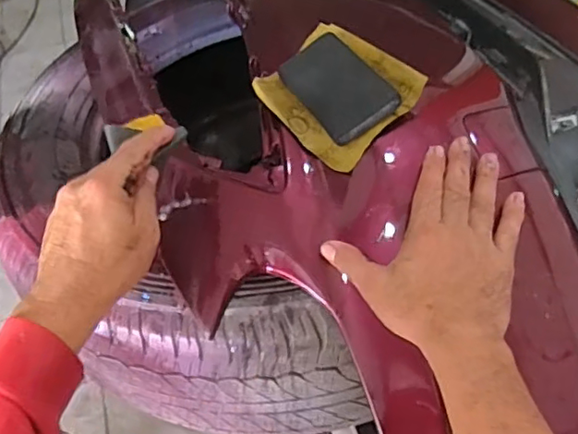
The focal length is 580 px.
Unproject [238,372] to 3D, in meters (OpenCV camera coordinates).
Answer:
(-0.047, 0.145, 0.546)

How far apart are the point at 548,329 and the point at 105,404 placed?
130.3cm

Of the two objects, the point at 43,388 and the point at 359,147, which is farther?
the point at 359,147

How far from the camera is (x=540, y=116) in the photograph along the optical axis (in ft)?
1.851

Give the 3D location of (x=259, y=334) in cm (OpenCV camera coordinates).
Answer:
(-2.6, 10.6, 52.8)

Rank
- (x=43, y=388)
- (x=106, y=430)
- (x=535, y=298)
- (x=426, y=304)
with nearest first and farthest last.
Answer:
(x=43, y=388) → (x=426, y=304) → (x=535, y=298) → (x=106, y=430)

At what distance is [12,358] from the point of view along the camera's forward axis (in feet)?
1.172

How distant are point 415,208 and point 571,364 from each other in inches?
6.66

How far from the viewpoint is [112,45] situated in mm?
704

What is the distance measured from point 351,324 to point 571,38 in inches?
19.38

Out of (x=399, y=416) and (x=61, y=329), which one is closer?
(x=61, y=329)

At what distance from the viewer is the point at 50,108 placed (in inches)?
30.71

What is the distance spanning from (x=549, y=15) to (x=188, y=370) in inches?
25.14

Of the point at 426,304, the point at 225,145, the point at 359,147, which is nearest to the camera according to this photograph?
the point at 426,304

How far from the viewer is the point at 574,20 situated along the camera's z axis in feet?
2.331

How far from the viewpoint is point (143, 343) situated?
21.71 inches

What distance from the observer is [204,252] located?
51.7 centimetres

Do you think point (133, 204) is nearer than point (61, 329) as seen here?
No

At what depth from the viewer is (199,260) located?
512mm

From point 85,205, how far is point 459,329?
269 millimetres

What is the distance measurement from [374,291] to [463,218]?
3.66 inches

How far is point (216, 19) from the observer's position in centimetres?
95.1

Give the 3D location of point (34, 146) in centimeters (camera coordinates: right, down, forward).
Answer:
(-31.6, -8.8, 72.6)
